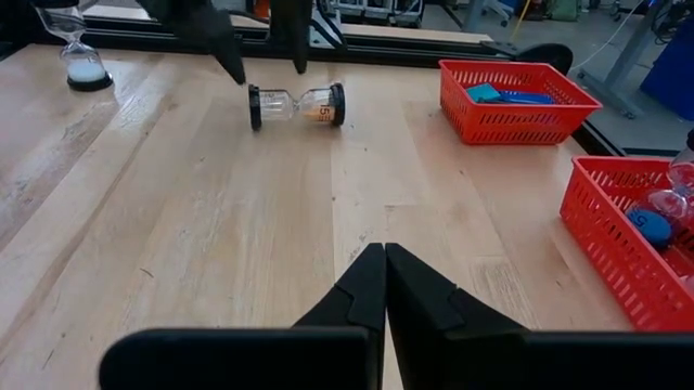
[request] Report the depth value at the spot at pixel (260, 301).
[reply] 23.5 centimeters.
[request] Could you figure out which of the spot at pixel (34, 304) and the spot at pixel (168, 57) is farther away?
[reply] The spot at pixel (168, 57).
[request] The spot at pixel (262, 25) or the spot at pixel (216, 165): which one is nearer the camera?
[reply] The spot at pixel (216, 165).
[request] How far apart are the spot at pixel (260, 301) and the spot at pixel (168, 57) in real space, point to point?
[reply] 42.9 centimeters.
[request] Quick one: depth of the spot at pixel (315, 119)?
[reply] 39.9 centimeters.
[request] What's the camera depth reading for the spot at pixel (444, 135)?
[reply] 40.5 centimeters.
